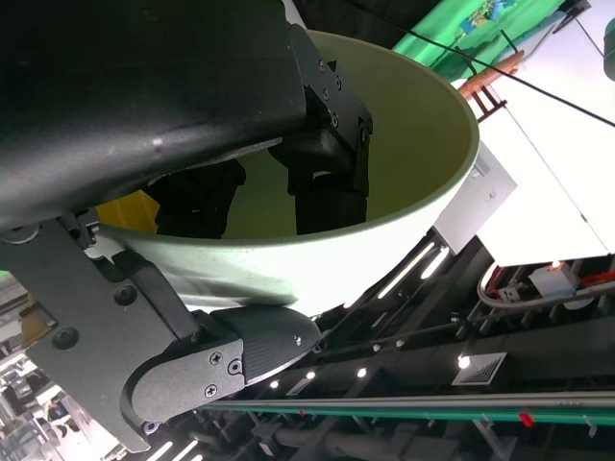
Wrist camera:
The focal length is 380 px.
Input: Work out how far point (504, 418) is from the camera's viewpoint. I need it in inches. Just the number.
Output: 118.4
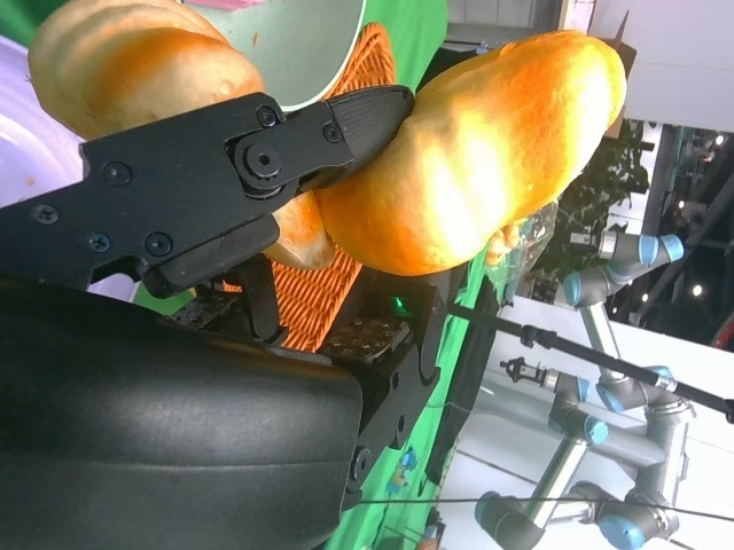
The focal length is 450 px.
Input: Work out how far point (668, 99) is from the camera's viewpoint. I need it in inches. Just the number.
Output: 95.5
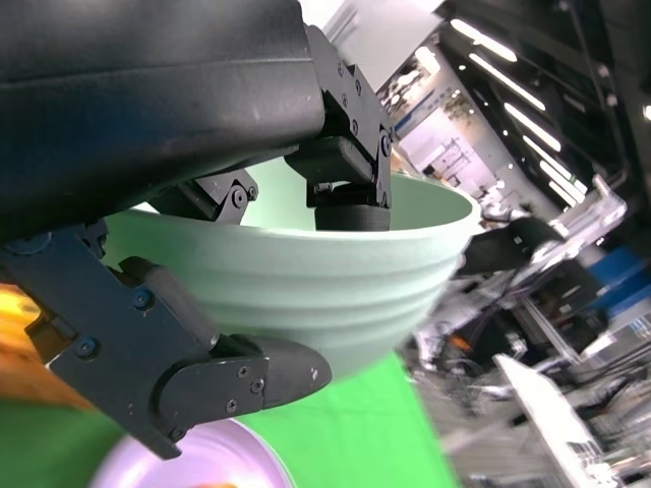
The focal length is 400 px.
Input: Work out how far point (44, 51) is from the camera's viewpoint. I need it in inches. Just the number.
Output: 2.4
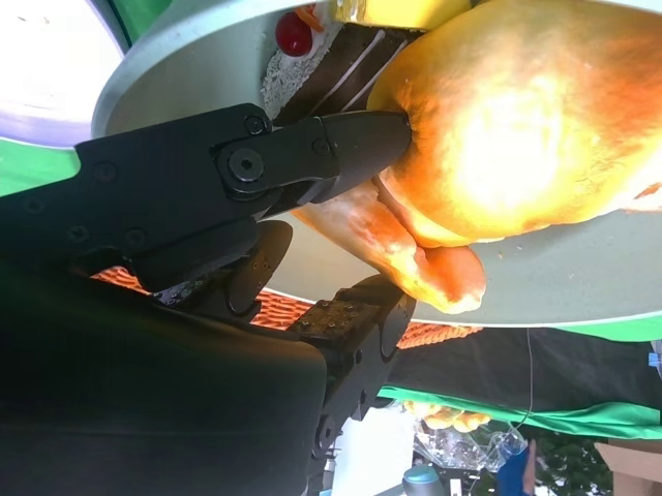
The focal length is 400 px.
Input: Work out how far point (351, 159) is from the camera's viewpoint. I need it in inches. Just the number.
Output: 3.6
